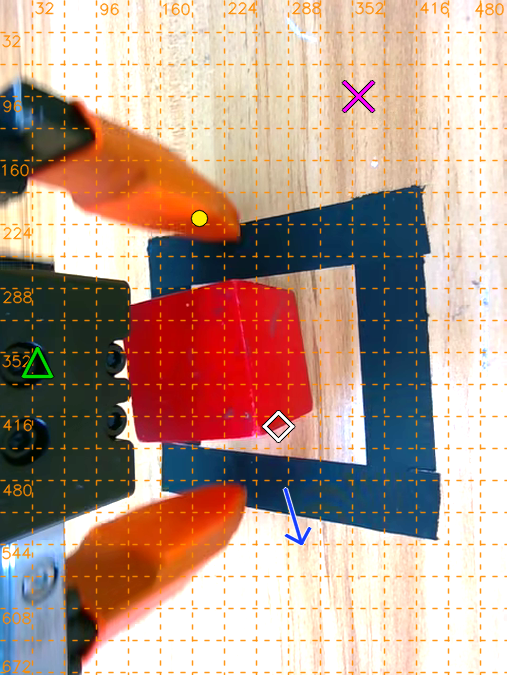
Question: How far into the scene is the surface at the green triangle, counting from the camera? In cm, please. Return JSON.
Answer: {"estimate_cm": 6.7}

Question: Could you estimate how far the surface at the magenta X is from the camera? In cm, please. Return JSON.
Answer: {"estimate_cm": 12.7}

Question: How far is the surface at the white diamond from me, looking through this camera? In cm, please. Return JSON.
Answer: {"estimate_cm": 11.0}

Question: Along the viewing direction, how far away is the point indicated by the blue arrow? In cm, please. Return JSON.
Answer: {"estimate_cm": 13.9}

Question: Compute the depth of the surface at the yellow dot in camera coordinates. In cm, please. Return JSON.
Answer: {"estimate_cm": 11.5}

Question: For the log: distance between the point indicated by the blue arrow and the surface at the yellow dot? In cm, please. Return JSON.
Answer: {"estimate_cm": 11.0}

